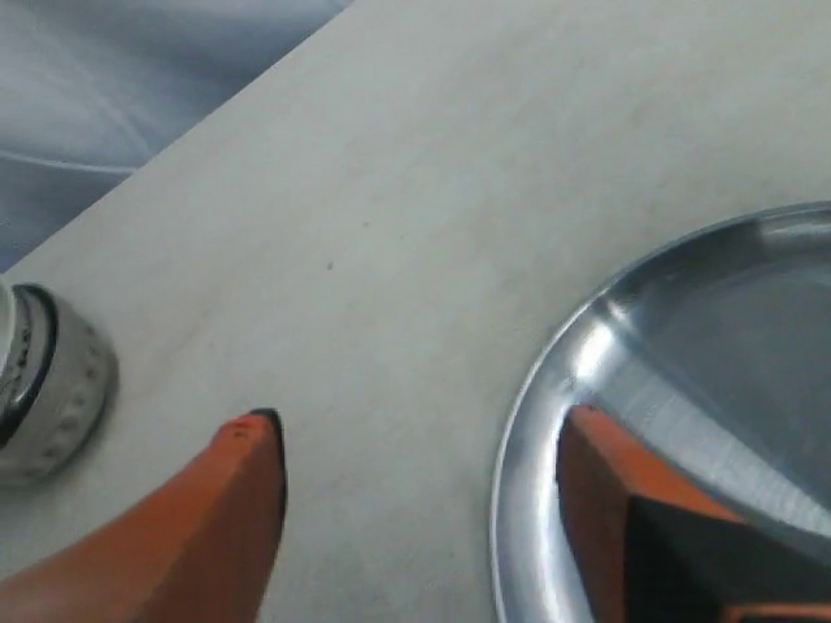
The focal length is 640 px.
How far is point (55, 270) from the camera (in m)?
0.536
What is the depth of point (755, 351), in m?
0.262
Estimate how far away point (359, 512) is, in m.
0.311
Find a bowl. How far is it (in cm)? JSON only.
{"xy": [47, 383], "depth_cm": 36.3}
